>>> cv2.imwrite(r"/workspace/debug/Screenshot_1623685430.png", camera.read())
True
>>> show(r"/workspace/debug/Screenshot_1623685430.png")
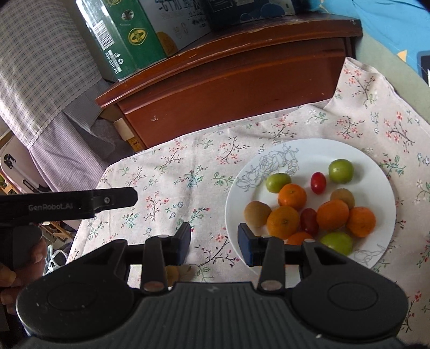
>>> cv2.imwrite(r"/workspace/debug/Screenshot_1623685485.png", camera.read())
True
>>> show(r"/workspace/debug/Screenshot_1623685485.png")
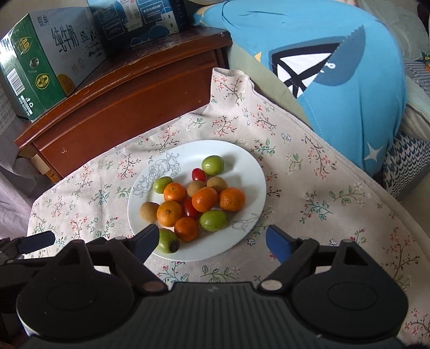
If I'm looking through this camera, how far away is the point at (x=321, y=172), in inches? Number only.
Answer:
8.3
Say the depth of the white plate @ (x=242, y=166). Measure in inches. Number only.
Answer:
11.7
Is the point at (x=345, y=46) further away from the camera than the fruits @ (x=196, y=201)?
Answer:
No
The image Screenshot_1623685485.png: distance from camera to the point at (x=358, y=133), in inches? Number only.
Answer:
5.7
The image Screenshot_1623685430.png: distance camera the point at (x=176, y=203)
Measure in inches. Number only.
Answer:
11.6
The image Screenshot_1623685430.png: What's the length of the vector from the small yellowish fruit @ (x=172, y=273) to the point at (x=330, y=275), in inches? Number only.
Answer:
7.4
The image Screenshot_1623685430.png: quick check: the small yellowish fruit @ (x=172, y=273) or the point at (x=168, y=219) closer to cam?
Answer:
small yellowish fruit @ (x=172, y=273)
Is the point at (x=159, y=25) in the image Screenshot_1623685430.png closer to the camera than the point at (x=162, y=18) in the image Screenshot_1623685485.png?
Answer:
Yes
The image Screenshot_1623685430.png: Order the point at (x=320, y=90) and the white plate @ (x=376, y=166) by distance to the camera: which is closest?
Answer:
white plate @ (x=376, y=166)
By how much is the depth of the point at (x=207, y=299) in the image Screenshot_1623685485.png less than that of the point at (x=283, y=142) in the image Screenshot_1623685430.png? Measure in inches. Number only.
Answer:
9.2
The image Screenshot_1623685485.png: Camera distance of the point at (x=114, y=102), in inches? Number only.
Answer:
12.9
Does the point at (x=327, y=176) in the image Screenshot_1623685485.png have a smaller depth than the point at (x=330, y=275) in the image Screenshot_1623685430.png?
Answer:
No
